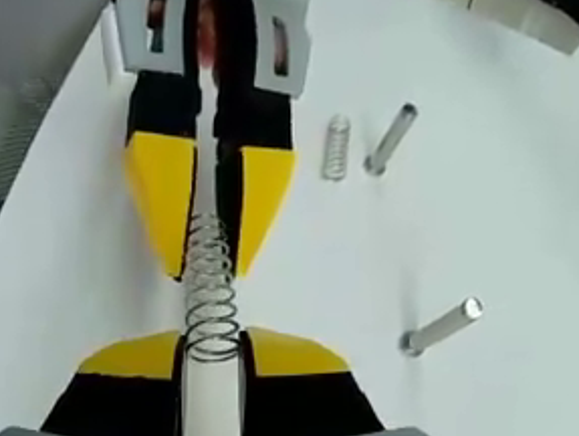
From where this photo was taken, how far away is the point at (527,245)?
The distance from the camera to the point at (527,245) is 31.4 centimeters.
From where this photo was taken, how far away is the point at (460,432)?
The distance from the camera to the point at (460,432) is 21.4 centimeters.
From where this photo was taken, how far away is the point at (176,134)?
The distance from the camera to the point at (176,134) is 13.5 centimeters.
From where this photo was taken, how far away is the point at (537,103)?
The distance from the camera to the point at (537,103) is 46.1 centimeters.
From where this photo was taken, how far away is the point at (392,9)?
The distance from the camera to the point at (392,9) is 47.0 centimeters.
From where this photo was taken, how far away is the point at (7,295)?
The distance from the camera to the point at (7,295) is 17.7 centimeters.
